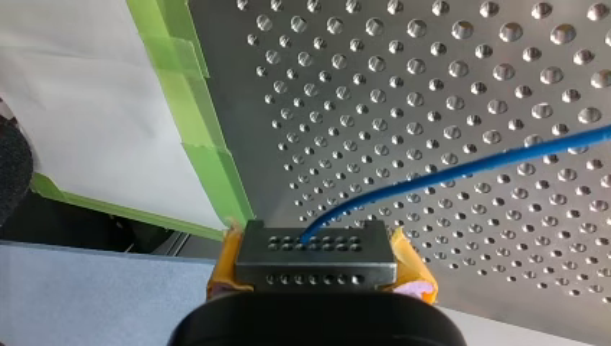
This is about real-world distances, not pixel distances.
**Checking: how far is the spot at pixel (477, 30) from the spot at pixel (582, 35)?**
41 millimetres

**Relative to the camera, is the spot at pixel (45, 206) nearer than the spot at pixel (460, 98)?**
no

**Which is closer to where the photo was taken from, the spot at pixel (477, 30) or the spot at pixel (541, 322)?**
the spot at pixel (477, 30)

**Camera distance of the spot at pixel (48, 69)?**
351 millimetres

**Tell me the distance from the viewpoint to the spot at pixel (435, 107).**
230 millimetres

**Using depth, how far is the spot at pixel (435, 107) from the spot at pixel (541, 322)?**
218 millimetres

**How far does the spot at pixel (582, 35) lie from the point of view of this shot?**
178 millimetres

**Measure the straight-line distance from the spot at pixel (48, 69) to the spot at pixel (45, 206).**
451 millimetres

